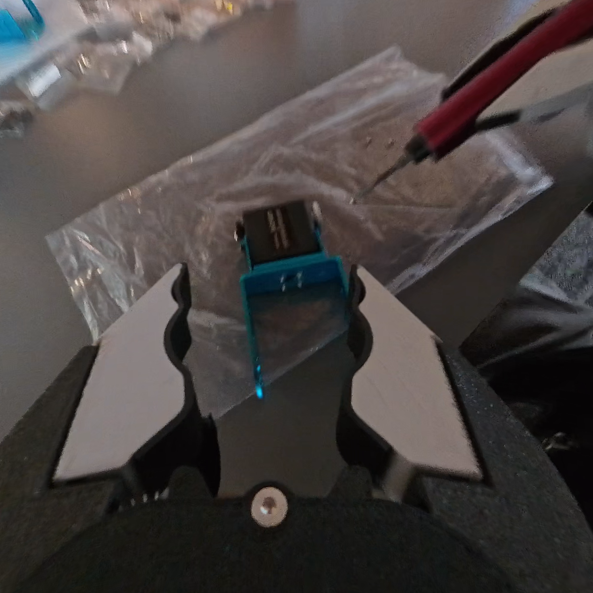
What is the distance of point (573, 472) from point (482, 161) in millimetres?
191

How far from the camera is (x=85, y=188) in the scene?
23.6cm

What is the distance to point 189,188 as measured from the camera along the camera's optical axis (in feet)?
0.762

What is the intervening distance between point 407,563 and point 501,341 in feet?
1.209

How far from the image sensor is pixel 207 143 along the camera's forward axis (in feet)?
0.816

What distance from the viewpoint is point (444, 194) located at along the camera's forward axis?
0.224 m

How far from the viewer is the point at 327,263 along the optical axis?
181mm

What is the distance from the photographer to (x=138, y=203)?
22.8cm

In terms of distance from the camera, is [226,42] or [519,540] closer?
[519,540]

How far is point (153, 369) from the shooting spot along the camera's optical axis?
0.259ft

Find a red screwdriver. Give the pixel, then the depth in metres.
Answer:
(541, 52), 0.133 metres

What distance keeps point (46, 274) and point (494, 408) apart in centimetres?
25.4

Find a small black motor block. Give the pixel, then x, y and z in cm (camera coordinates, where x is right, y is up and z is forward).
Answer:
[279,234], at (-1.1, 3.7, 19.1)

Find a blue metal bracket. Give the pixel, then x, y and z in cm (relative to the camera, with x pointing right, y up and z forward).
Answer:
(272, 282), at (-1.5, 0.8, 18.7)

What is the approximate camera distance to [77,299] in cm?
20.0

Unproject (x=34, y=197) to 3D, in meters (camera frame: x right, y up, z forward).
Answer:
(-0.201, 0.076, 0.234)

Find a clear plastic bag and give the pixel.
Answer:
(327, 144)

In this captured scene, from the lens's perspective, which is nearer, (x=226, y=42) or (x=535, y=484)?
(x=535, y=484)

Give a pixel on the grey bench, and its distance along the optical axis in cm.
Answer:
(34,169), 24.5 cm

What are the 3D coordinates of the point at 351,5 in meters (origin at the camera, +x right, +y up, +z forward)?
(0.050, 0.277, 0.313)

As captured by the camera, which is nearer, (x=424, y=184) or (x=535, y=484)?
(x=535, y=484)

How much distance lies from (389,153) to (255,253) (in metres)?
0.130
